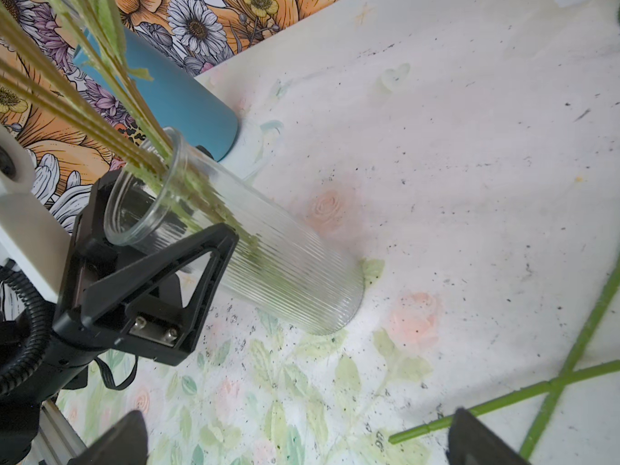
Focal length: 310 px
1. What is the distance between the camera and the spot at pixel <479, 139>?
28.0 cm.
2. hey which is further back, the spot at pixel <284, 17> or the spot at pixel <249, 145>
The spot at pixel <284, 17>.
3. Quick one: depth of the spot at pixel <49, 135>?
58.6 cm.
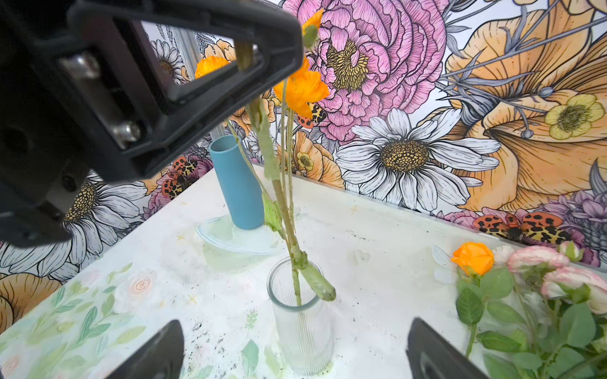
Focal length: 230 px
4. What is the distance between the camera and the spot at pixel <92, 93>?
6.3 cm.
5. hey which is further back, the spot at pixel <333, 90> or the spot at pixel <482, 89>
The spot at pixel <333, 90>.
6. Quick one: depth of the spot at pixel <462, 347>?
37.3 cm.
